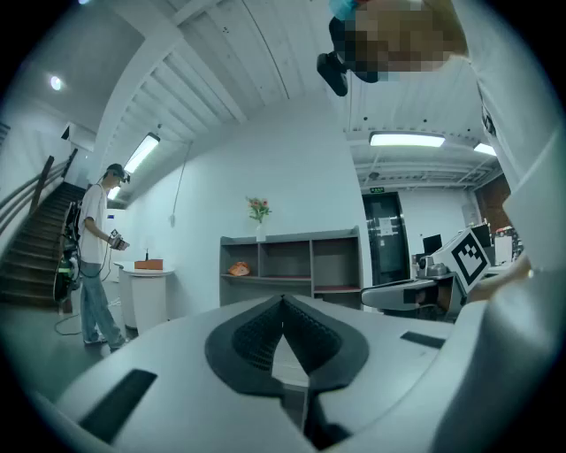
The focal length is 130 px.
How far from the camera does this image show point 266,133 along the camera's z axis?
1.164 meters

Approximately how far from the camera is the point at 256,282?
0.890 meters

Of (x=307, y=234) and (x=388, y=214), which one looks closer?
(x=307, y=234)

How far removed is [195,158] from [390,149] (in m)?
3.050

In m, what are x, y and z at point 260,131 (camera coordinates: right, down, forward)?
(-0.241, -0.995, 1.200)

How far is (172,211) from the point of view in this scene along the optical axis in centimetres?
144.3

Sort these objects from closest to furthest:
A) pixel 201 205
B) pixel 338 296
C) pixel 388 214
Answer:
1. pixel 338 296
2. pixel 201 205
3. pixel 388 214

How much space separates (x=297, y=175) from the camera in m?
0.948

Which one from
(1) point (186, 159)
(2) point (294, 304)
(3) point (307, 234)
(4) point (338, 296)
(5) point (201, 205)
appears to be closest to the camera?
(2) point (294, 304)

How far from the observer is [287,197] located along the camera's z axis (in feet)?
3.068

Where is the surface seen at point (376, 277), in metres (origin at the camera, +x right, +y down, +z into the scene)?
(2.016, 1.094, 2.473)

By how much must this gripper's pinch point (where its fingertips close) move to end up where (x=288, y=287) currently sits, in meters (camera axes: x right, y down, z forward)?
(0.024, 0.333, 0.708)

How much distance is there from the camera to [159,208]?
160.5 centimetres

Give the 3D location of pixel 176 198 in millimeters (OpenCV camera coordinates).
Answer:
(-1414, -378, 1466)

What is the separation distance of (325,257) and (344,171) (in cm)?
60.0

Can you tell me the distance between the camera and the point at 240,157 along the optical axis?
3.922 feet

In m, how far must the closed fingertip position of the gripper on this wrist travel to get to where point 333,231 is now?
0.746

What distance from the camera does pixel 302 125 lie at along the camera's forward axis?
1046 millimetres

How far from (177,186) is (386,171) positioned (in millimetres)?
3642

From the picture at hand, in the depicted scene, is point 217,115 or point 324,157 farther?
point 217,115

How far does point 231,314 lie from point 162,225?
2.174 meters

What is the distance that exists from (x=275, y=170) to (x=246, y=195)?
318 mm

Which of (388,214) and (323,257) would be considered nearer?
(323,257)

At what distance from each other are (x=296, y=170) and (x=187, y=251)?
1.316m

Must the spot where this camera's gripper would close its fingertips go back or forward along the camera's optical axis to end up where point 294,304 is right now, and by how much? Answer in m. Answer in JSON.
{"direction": "back", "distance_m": 0.023}

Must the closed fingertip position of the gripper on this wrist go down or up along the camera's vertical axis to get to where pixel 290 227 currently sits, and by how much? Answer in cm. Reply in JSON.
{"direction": "up", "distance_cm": 4.9}

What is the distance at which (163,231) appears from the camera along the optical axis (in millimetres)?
1438
